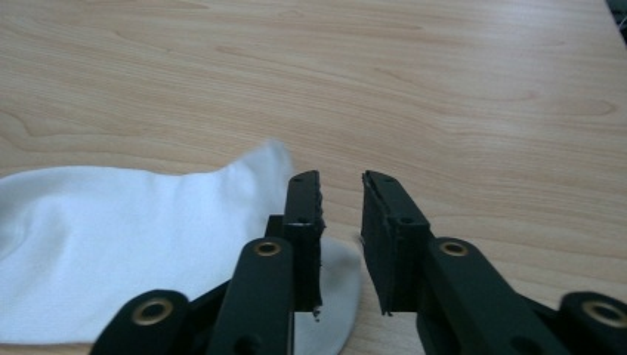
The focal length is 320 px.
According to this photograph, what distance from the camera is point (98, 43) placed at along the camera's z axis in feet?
0.800

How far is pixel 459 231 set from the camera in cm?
14.2

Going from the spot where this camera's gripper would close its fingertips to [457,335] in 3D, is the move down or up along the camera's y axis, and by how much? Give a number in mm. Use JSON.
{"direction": "down", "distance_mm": 20}

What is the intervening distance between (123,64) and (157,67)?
2.7 centimetres

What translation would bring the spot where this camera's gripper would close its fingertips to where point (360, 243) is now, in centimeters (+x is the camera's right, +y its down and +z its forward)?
(1.2, 2.2, 2.9)

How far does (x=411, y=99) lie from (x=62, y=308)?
0.643ft

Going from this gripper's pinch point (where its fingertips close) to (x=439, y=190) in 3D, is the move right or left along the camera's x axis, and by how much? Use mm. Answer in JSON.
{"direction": "right", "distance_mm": 52}

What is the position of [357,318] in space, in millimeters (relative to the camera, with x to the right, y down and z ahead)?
(17, 54, 123)

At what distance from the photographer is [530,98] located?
0.189m

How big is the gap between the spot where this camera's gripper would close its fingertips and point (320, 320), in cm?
5.0

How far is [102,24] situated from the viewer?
26.0cm

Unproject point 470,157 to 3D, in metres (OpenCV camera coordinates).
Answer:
(0.082, -0.010, 0.166)

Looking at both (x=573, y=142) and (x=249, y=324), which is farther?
(x=573, y=142)

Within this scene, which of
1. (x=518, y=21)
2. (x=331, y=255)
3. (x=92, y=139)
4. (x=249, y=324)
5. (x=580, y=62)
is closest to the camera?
(x=249, y=324)

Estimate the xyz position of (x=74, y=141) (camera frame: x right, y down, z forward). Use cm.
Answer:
(-13.8, -2.1, 18.5)

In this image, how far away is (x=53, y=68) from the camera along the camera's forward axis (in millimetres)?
228

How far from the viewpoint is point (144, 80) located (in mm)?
215

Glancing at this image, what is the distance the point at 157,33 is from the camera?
248 mm

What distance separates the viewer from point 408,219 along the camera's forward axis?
0.074 meters

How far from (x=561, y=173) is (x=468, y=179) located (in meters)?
0.046

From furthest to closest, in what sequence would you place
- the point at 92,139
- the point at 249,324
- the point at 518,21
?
the point at 518,21 > the point at 92,139 > the point at 249,324

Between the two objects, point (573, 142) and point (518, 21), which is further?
point (518, 21)

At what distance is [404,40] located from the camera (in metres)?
0.229

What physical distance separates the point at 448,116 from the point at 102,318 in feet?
0.625

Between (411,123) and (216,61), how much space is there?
0.140 m

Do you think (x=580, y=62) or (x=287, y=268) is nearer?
(x=287, y=268)

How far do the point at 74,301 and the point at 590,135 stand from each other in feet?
0.839
